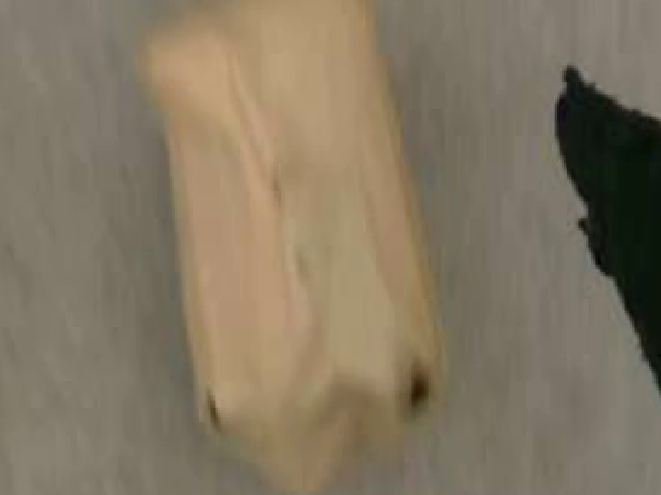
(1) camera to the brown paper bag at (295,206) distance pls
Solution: Approx. 30.7 centimeters
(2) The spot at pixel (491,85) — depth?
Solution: Approx. 40.9 centimeters
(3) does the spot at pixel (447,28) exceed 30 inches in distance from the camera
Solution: No
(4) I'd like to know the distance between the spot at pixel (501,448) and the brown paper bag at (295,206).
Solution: Approx. 13.8 centimeters
